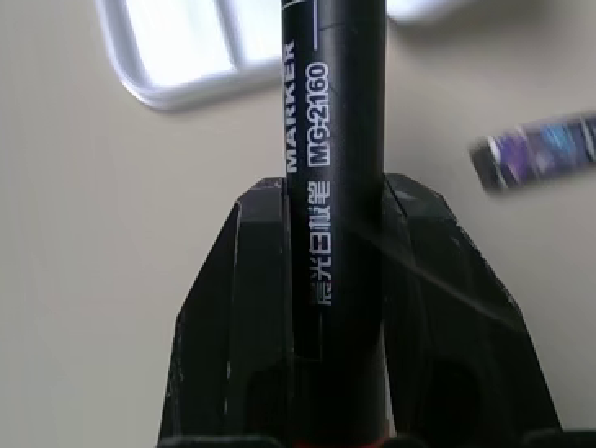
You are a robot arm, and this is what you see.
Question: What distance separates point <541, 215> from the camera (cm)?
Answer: 22.4 cm

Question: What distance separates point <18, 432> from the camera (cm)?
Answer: 21.1 cm

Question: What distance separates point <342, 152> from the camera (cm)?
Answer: 10.5 cm

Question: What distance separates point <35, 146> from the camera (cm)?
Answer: 21.2 cm

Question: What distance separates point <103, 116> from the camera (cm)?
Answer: 21.4 cm

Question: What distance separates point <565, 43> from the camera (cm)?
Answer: 22.6 cm

